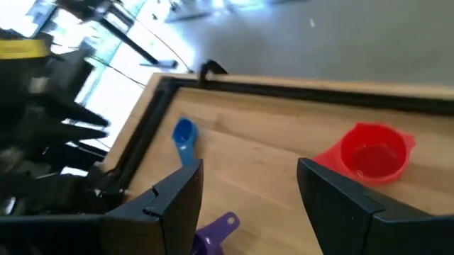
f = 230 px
If the gripper sweeps from the far left of the camera view to the far right, does it pass the red cup after or before passing its current position?
Answer: after
Ignoring the half of the frame that the red cup is in, which half remains to look at, left or right?
Answer: left
